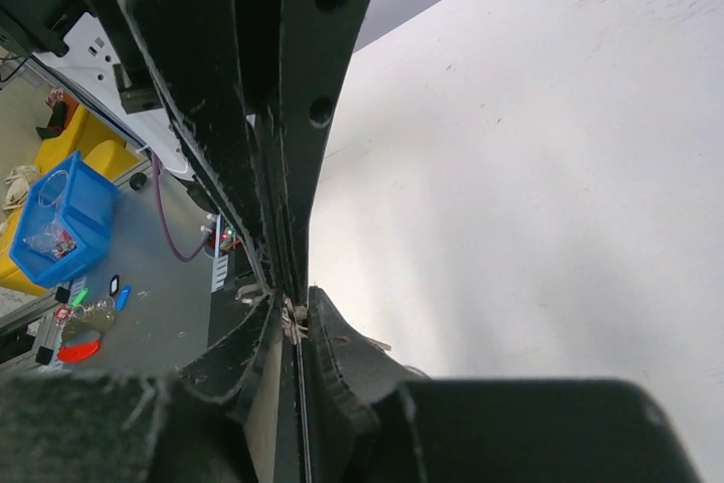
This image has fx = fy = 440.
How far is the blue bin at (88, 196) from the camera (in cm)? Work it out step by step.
Actual span ≈ 24.6 cm
Opposite edges: (20, 269), (108, 181)
Apparent span = √((108 − 20)² + (269 − 181)²) = 124 px
Distance = focal length × actual span / apparent span = 440 × 24.6 / 124 = 87.3 cm
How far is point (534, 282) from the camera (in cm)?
38.3
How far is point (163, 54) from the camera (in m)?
0.097
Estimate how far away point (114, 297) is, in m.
0.752
